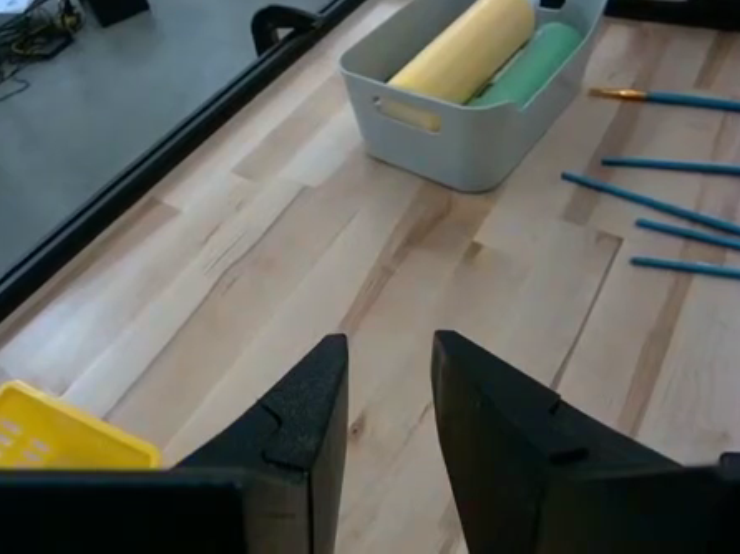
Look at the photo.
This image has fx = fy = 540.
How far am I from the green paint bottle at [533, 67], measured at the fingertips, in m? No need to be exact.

0.36 metres

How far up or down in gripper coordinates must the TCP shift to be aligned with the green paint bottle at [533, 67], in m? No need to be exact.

up by 0.05 metres

